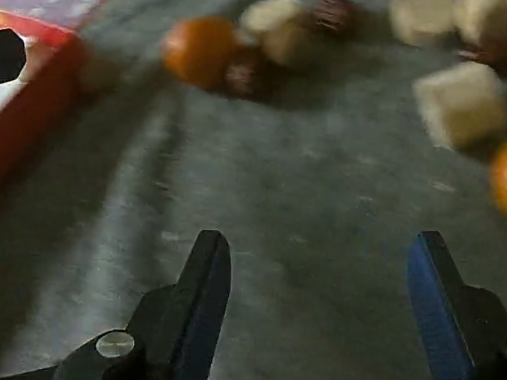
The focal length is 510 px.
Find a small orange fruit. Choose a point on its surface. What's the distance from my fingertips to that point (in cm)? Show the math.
Where the fingertips would meet: at (316, 258), depth ≈ 12.9 cm
Small orange fruit: at (197, 48), depth ≈ 22.6 cm
Forward = object depth - fingertip depth = 22.6 - 12.9 = 9.7 cm
Right of the fingertips ≈ -5.2 cm
Down from the fingertips ≈ -6.7 cm
Distance = √(forward² + right² + down²) = √(9.7² + (-5.2)² + (-6.7)²) = 12.9 cm
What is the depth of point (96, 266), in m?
0.19
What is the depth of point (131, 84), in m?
0.26
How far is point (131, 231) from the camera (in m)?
0.20
